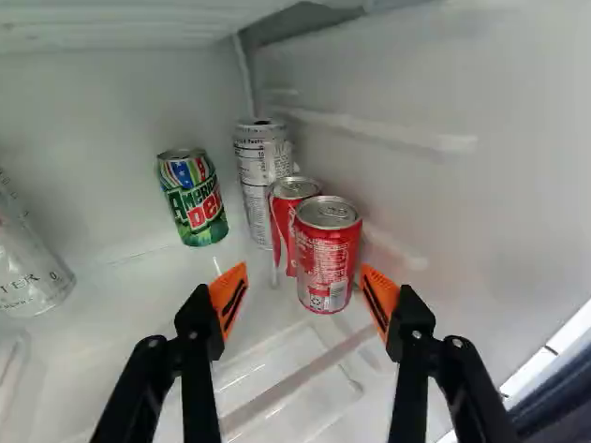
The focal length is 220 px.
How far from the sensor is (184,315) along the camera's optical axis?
116mm

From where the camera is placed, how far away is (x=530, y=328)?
0.110 metres

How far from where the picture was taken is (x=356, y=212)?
0.183m

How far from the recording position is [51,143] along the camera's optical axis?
0.238 meters

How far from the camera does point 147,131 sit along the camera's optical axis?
0.898ft

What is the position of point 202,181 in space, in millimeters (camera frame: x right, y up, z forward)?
(-109, 47, 271)

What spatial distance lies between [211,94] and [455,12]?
0.873 feet

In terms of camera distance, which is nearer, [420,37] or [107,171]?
[420,37]

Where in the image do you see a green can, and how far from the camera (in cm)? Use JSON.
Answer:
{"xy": [194, 199], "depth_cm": 27.5}

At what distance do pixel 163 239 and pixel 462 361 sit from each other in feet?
1.162

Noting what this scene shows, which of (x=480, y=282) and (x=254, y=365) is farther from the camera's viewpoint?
(x=254, y=365)

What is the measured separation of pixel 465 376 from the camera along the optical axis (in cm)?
9.0

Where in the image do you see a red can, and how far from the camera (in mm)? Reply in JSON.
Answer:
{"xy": [328, 263], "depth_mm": 178}

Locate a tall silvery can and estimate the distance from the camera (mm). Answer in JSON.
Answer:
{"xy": [261, 170], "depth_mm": 244}

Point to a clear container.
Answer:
(24,259)

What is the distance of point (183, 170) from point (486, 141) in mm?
266

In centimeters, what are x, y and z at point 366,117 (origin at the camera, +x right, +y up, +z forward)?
(5.4, 7.7, 16.8)

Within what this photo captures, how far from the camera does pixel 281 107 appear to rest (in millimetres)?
267

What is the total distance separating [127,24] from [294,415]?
0.438m

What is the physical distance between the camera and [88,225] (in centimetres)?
27.8

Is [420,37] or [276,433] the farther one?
[276,433]
